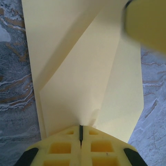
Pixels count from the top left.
Give the depth of pixel x=49, y=119 relative to the camera.

8.3 cm.

camera distance: pixel x=113, y=92 less than pixel x=28, y=103?

No.

How much distance separates the camera from the paper at x=84, y=79?

9.3 cm.

is pixel x=25, y=119 closer than 3 cm to the camera

No.

Where along the depth axis is pixel x=120, y=41, counting from the camera?

10.6 cm.

Give the depth of pixel x=32, y=88 relative to the camera.

7.6 cm.

